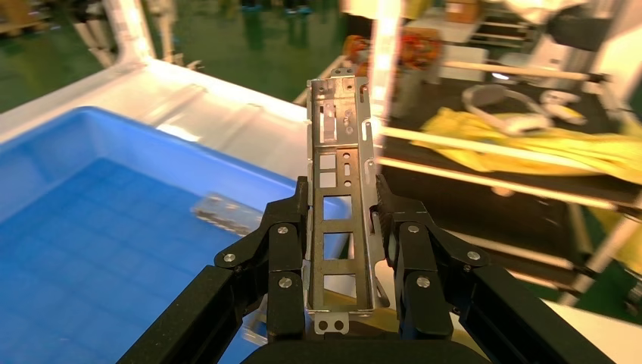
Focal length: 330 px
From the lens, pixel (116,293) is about 13 inches away.
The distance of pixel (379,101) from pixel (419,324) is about 19 inches.
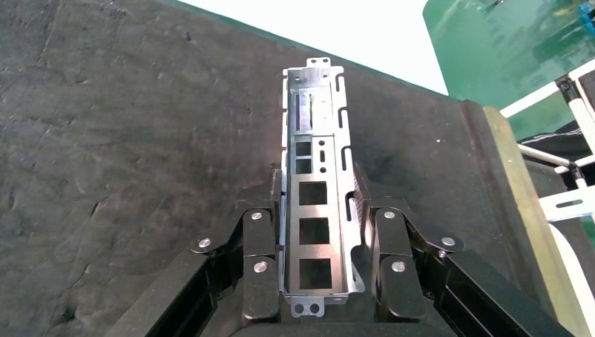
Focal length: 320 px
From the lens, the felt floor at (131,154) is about 5 inches away.
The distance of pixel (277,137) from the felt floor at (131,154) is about 3 inches.
